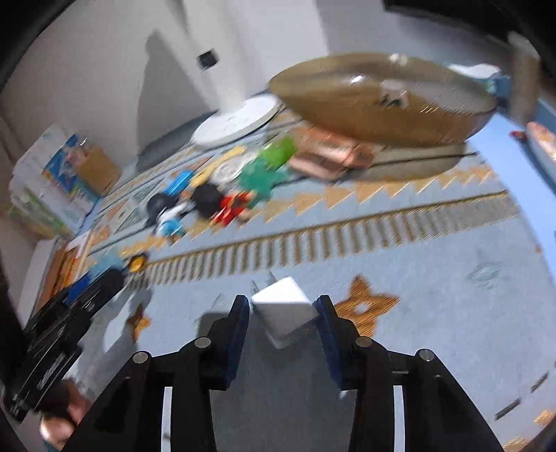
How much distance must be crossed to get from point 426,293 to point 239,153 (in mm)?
242

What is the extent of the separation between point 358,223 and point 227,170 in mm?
153

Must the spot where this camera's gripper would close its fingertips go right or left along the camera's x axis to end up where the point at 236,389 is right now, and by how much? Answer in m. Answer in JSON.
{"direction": "left", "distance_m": 0.030}

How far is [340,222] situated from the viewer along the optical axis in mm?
159

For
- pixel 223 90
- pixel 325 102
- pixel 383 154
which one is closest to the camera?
pixel 325 102

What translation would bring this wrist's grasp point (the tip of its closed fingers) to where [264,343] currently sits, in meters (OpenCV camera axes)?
(-0.011, 0.026, -0.001)

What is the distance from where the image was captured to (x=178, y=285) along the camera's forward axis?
6.92 inches

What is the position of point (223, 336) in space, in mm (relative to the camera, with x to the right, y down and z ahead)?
(-24, 37, 82)

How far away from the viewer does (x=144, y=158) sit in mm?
428

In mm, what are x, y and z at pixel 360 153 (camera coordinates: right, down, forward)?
(65, -76, 154)

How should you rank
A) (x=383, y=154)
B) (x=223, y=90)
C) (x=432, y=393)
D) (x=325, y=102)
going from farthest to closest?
1. (x=223, y=90)
2. (x=383, y=154)
3. (x=325, y=102)
4. (x=432, y=393)

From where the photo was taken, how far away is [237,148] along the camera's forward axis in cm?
25.0

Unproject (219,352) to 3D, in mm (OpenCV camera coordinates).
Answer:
(-23, 41, 73)

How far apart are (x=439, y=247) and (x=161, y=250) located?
10.17 inches

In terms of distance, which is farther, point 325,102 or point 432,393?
point 325,102

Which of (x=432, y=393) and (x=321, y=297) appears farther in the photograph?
(x=321, y=297)

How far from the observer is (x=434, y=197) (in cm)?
14.2

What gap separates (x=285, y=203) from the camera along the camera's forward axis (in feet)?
0.612

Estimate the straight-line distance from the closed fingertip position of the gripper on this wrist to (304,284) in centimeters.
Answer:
2.3

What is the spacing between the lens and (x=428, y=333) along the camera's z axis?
98mm

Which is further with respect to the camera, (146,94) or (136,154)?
(136,154)

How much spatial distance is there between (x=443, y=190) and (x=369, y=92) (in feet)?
0.721

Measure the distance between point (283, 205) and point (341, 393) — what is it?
15.2 cm

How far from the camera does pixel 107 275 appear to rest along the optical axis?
11.7 centimetres

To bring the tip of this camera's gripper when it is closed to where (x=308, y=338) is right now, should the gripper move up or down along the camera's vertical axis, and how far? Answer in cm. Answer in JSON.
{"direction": "down", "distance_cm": 2.0}

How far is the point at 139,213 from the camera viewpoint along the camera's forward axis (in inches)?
10.87

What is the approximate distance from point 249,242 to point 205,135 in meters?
0.240
